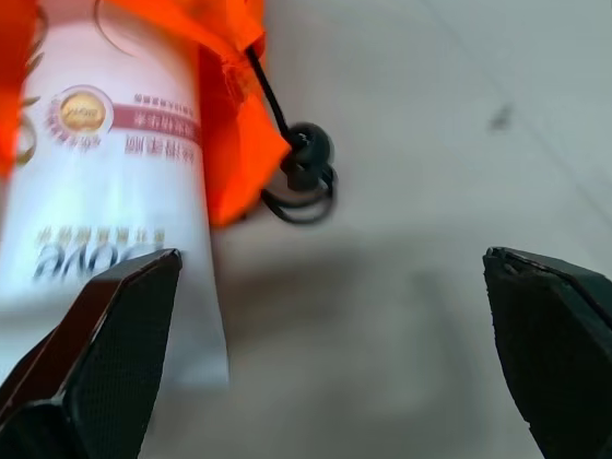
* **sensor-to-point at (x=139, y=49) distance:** 124 millimetres.
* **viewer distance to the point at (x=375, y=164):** 164 millimetres.
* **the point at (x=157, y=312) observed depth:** 84 millimetres.
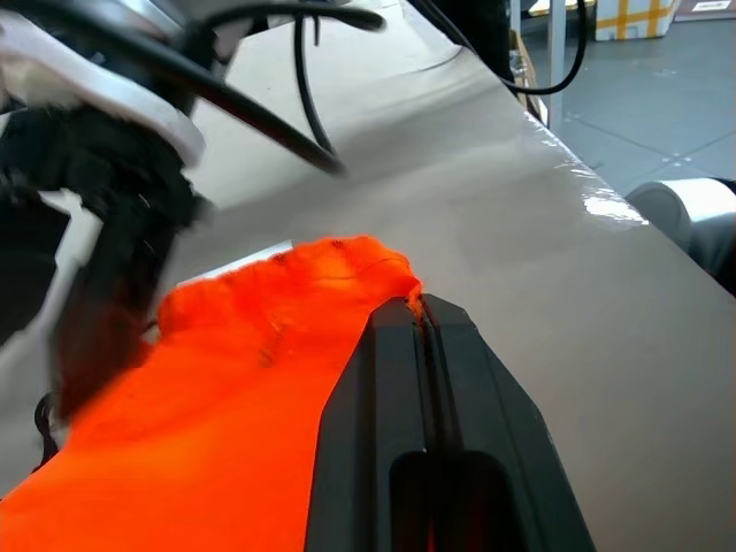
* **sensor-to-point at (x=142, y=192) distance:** 137 millimetres.
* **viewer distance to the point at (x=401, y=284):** 121 millimetres.
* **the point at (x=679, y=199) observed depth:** 312 millimetres.
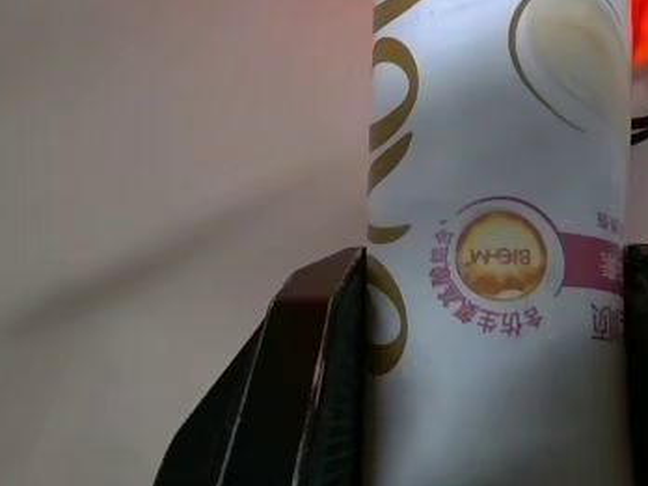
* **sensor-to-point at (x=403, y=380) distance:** 80 millimetres.
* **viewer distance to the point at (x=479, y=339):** 78 millimetres.
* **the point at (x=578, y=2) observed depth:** 91 millimetres.
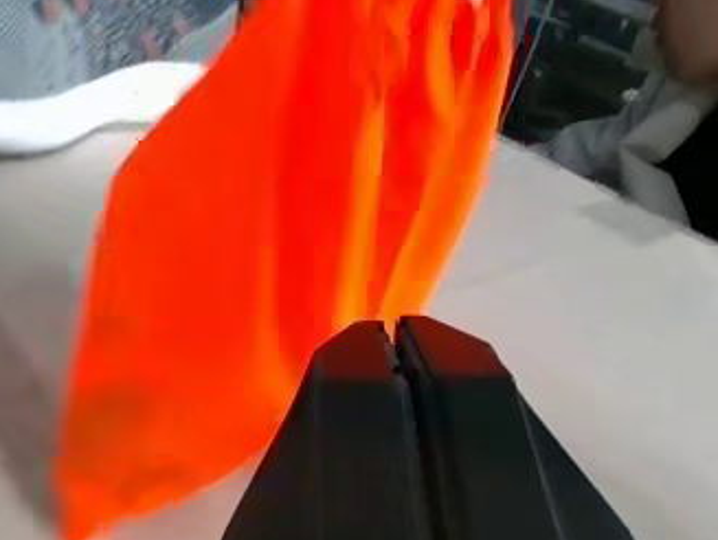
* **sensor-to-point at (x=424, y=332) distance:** 88 millimetres.
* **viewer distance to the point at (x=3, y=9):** 405 millimetres.
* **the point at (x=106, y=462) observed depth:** 218 millimetres.
